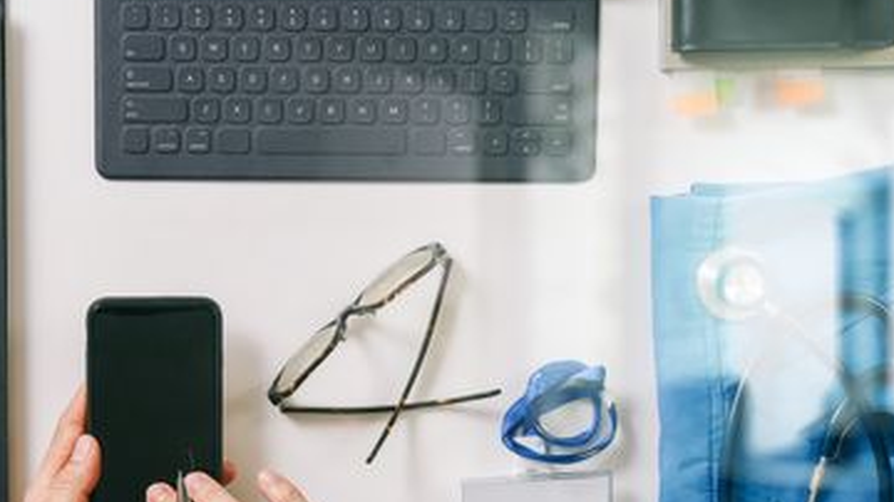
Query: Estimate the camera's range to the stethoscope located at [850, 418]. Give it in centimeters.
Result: About 86.9 cm.
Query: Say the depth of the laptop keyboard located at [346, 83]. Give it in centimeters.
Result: The depth is 89.3 cm.
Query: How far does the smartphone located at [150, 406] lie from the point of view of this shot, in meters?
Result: 0.865 m or so.
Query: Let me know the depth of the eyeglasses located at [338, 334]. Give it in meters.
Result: Somewhere near 0.895 m.
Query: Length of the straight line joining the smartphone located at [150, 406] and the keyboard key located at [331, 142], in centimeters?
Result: approx 19.0 cm
